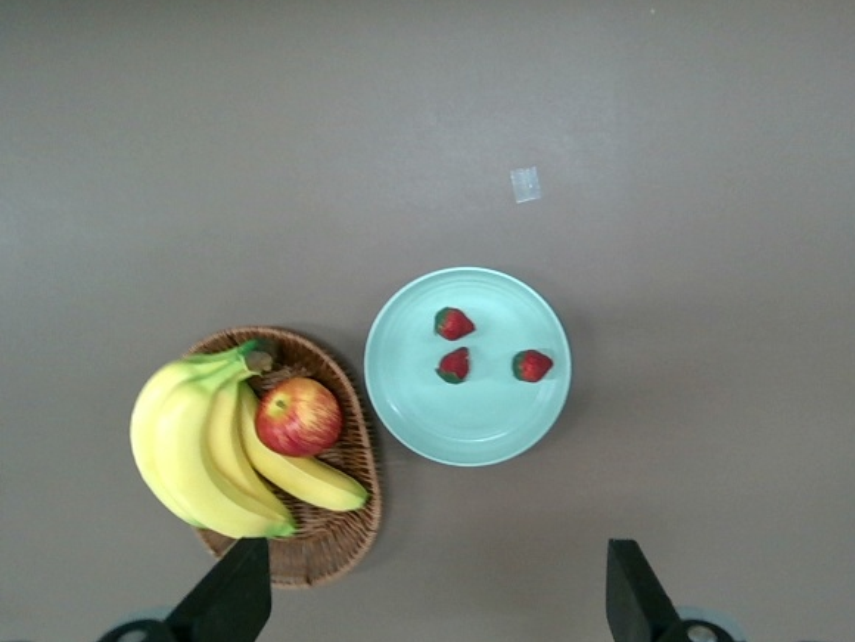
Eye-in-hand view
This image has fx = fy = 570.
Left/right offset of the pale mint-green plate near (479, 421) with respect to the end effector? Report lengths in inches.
Right by 0.5 inches
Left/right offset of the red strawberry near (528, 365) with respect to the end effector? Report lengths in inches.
Right by 2.3 inches
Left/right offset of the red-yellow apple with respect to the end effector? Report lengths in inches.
Left by 5.9 inches
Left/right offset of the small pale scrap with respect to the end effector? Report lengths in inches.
Right by 2.2 inches
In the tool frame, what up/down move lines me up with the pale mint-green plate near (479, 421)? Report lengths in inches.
Down by 2.4 inches
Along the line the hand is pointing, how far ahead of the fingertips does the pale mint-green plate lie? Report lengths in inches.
16.0 inches
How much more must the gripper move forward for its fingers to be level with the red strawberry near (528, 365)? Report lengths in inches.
14.8 inches
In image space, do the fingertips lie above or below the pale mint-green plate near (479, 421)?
Below
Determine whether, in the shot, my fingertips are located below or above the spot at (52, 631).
Above
